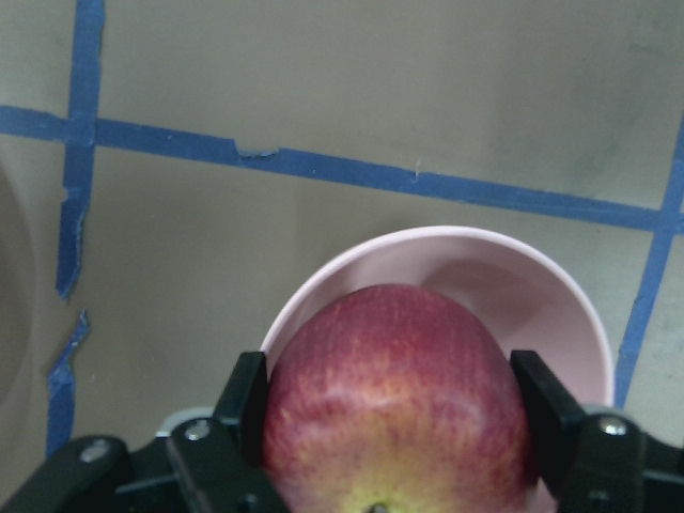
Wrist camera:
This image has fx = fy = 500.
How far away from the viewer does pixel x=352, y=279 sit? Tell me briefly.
Relative to the camera, pixel x=352, y=279 sits at a depth of 202 mm.
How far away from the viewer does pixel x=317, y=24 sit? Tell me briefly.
Relative to the camera, pixel x=317, y=24 sits at a depth of 182 mm.
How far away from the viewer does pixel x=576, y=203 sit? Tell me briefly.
Relative to the camera, pixel x=576, y=203 sits at a depth of 211 mm.
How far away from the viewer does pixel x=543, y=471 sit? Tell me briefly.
Relative to the camera, pixel x=543, y=471 sits at a depth of 122 mm.
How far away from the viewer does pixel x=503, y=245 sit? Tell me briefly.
Relative to the camera, pixel x=503, y=245 sits at a depth of 200 mm.
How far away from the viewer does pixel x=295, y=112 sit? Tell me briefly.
Relative to the camera, pixel x=295, y=112 sits at a depth of 188 mm.
